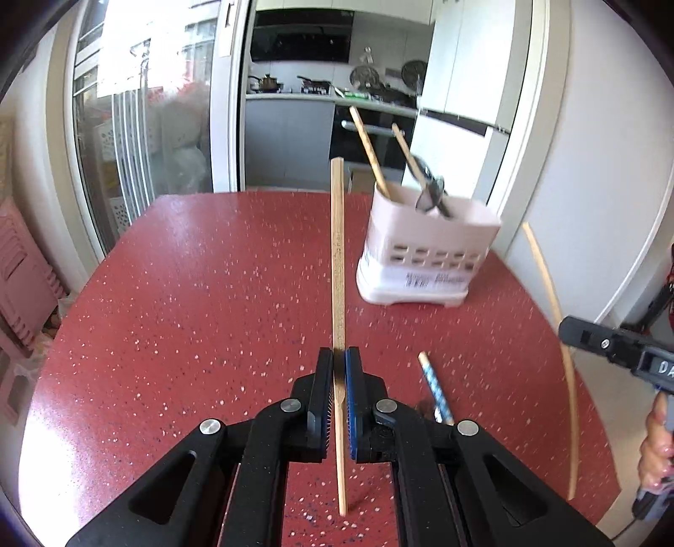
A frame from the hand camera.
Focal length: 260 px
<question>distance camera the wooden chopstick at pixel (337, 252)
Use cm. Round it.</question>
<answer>12 centimeters.</answer>
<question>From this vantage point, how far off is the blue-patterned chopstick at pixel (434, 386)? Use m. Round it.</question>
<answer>0.24 meters.</answer>
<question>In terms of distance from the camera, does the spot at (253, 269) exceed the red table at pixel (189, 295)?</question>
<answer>Yes.</answer>
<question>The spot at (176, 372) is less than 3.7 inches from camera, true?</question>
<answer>No.</answer>
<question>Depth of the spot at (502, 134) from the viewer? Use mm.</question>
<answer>502 millimeters.</answer>
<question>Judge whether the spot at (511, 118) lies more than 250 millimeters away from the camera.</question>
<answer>Yes.</answer>
